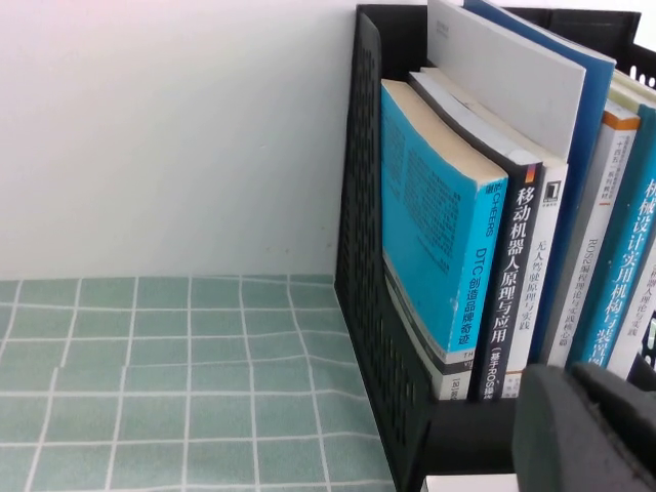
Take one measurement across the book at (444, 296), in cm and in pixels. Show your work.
Real span ≈ 17.7 cm
Endpoints: (444, 122), (444, 398)
Span in pixels = 398 − 122 = 276 px
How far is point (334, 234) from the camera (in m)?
0.69
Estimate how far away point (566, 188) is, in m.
0.37
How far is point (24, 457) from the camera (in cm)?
44.7
